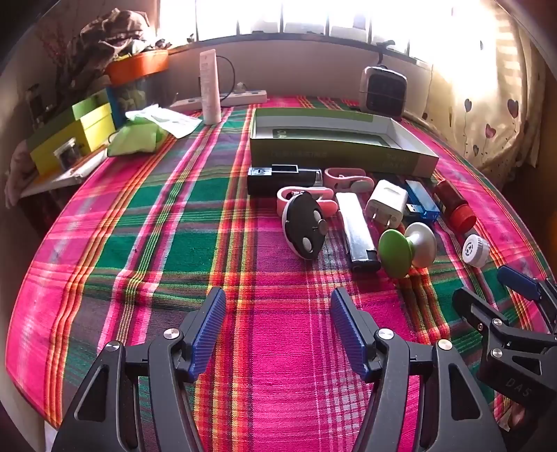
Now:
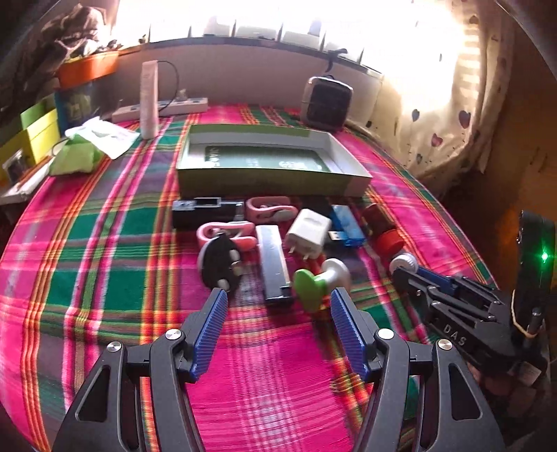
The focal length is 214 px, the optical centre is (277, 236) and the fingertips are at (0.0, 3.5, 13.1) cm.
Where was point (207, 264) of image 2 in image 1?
[291, 220]
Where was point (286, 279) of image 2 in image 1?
[370, 244]
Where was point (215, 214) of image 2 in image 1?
[294, 179]
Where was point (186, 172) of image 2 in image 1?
[259, 142]
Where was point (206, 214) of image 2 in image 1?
[284, 179]
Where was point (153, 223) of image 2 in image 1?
[225, 190]
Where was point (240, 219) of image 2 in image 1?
[319, 185]
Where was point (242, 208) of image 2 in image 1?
[320, 176]
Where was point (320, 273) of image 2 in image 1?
[406, 237]
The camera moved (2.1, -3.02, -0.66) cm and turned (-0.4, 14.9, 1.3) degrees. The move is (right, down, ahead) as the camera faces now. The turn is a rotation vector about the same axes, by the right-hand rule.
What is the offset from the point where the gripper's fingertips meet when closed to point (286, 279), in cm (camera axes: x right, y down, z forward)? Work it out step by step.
In image 1: (370, 244)
Lens distortion: small
Without the rotation = (370, 244) rotated by (0.4, -14.9, -1.3) degrees = (309, 241)
Parallax in y = 241 − 279 = -38 px
Pixels from centre = 241 − 236 = 5 px
Depth = (focal length × move down − pixels from centre × move ahead) ÷ parallax = (214 × (-3.02) − 5 × (-0.66)) ÷ (-38) = (-646.28 − (-3.3)) ÷ (-38) = -642.98 ÷ (-38) = 16.9 cm
Right of the camera = (x − centre x) × depth ÷ focal length = (286 − 277) × 16.9 ÷ 214 = 0.7 cm
Down from the camera = (y − centre y) × depth ÷ focal length = (279 − 236) × 16.9 ÷ 214 = 3.4 cm
From the fingertips = (right, down, depth) − fingertips = (0.7, 3.4, 16.9) − (0.0, 3.5, 13.1) = (0.7, -0.1, 3.8) cm
If I closed now, would that point be between the fingertips? no
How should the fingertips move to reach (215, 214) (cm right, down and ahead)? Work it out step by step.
In image 1: (294, 179)
Lens distortion: small
Without the rotation = (294, 179) rotated by (0.4, -14.9, -1.3) degrees = (237, 177)
Parallax in y = 177 − 214 = -37 px
Pixels from centre = 177 − 236 = -59 px
Depth = (focal length × move down − pixels from centre × move ahead) ÷ parallax = (214 × (-3.02) − (-59) × (-0.66)) ÷ (-37) = (-646.28 − 38.94) ÷ (-37) = -685.22 ÷ (-37) = 18.5 cm
Right of the camera ≈ -5.6 cm
Down from the camera ≈ -2.0 cm
From the fingertips = (right, down, depth) − fingertips = (-5.6, -2.0, 18.5) − (0.0, 3.5, 13.1) = (-5.6, -5.5, 5.4) cm
If I closed now, would that point be between the fingertips? no
